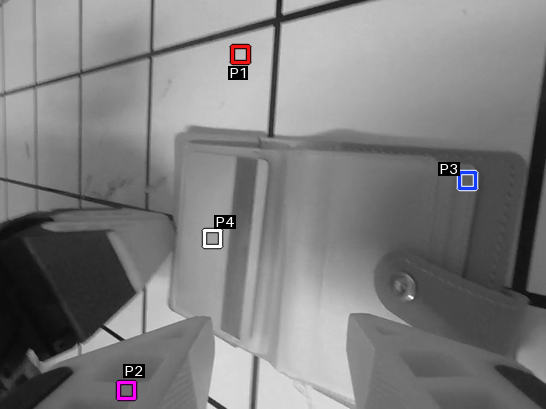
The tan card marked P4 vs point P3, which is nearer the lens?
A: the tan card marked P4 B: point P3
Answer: B
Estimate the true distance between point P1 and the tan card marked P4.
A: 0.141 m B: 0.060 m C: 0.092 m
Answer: C
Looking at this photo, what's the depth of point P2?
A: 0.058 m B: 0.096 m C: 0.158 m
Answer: A
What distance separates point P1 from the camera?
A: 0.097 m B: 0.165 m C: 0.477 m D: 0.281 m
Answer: B
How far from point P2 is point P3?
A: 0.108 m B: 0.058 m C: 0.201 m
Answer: A
